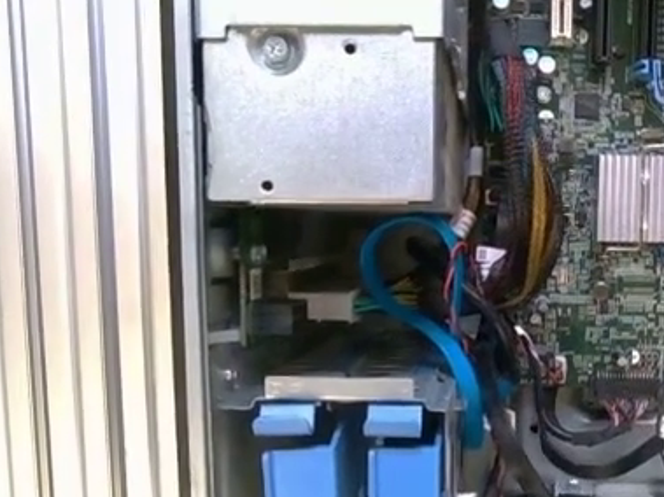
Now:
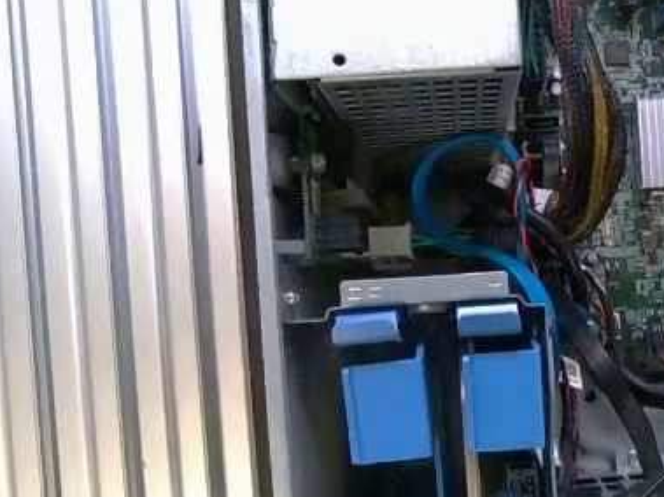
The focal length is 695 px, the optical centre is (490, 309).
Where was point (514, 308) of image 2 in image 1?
[418, 412]
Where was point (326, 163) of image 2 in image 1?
[267, 252]
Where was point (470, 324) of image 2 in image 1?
[375, 427]
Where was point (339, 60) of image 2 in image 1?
[267, 185]
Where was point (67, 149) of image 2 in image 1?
[61, 158]
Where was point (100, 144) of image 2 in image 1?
[92, 155]
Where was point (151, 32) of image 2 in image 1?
[142, 48]
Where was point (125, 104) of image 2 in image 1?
[116, 118]
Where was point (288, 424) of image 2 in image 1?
out of view
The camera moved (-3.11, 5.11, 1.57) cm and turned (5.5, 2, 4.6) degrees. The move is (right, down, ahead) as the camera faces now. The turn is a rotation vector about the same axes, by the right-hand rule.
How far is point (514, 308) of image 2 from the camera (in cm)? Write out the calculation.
Match in image 1: (418, 412)
Lens distortion: small
Corrected for the turn = (418, 412) rotated by (-5.5, -2, -4.6) degrees = (403, 489)
Disparity in y = 489 - 308 = 181 px
Pixels from centre = 489 - 309 = 180 px
Depth = (focal length * move down - pixels from centre * move ahead) / disparity = (695 * 5.11 - 180 * 1.57) / 181 = (3551.45 - 282.6) / 181 = 3268.85 / 181 = 18.1 cm
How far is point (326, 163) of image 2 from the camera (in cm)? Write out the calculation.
Match in image 1: (267, 252)
Lens distortion: small
Corrected for the turn = (267, 252) rotated by (-5.5, -2, -4.6) degrees = (239, 338)
Disparity in y = 338 - 163 = 175 px
Pixels from centre = 338 - 309 = 29 px
Depth = (focal length * move down - pixels from centre * move ahead) / disparity = (695 * 5.11 - 29 * 1.57) / 175 = (3551.45 - 45.53) / 175 = 3505.92 / 175 = 20.0 cm
